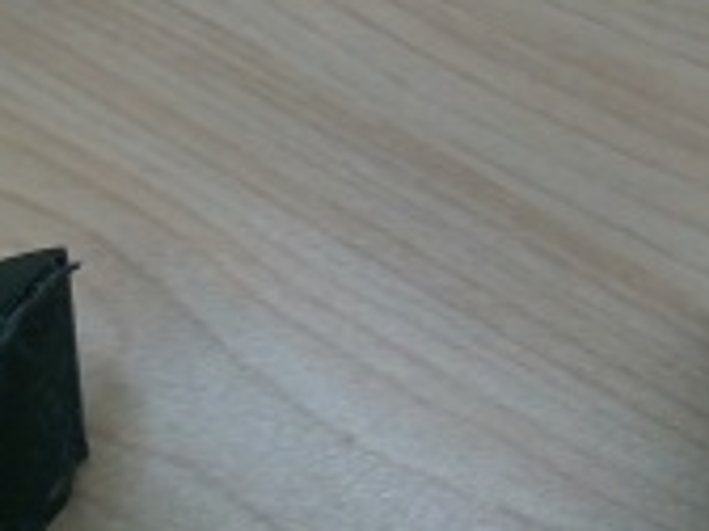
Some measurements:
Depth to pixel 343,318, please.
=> 11.1 centimeters
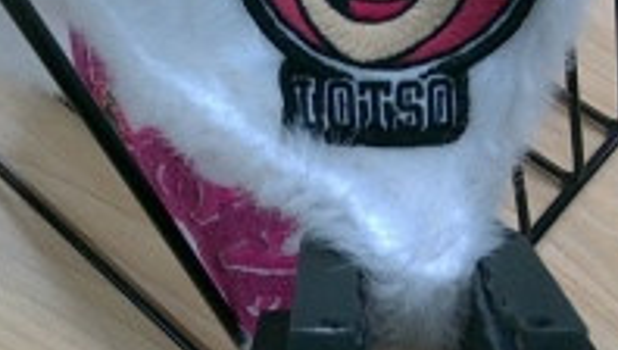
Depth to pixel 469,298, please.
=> 9.0 centimeters
